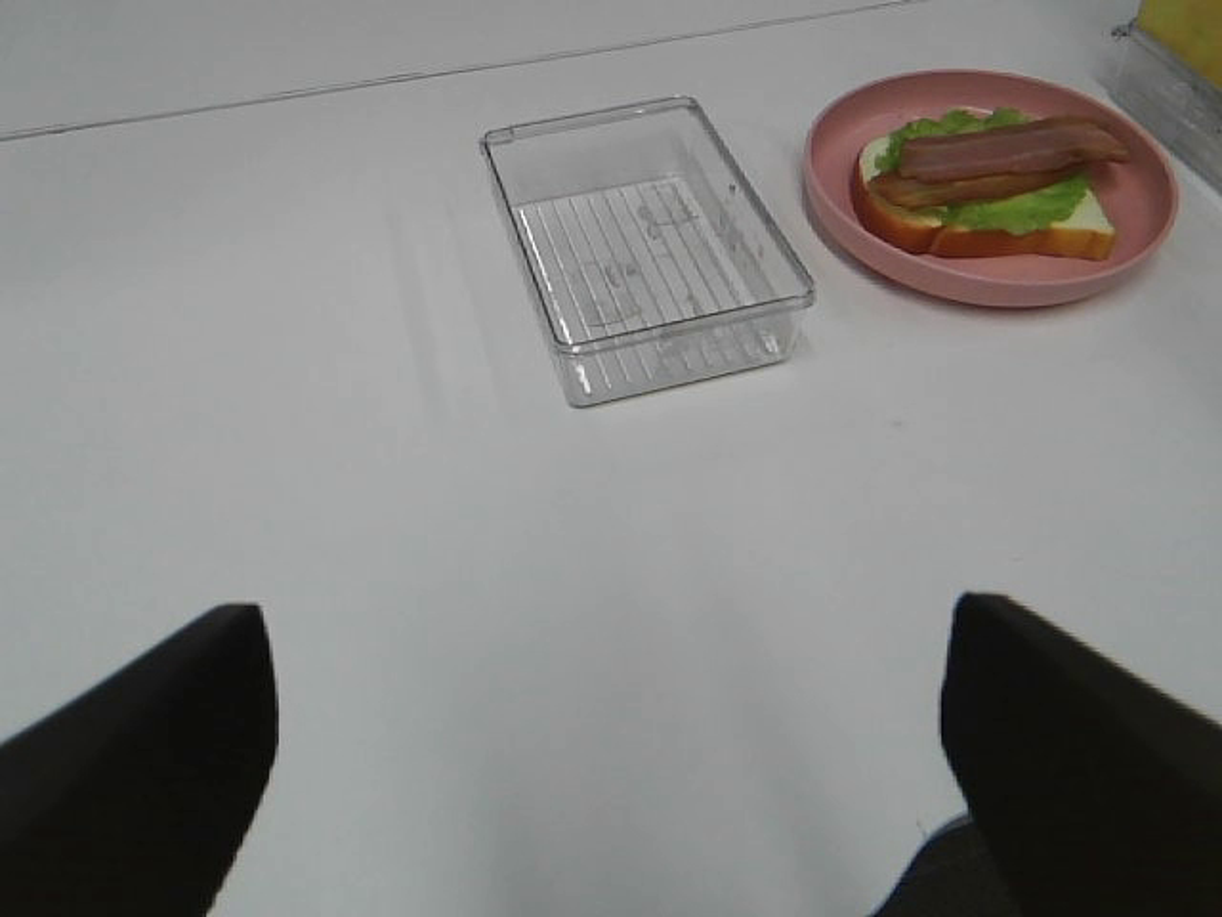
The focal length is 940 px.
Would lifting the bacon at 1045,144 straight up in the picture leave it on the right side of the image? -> Yes.
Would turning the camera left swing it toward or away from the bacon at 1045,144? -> Away from.
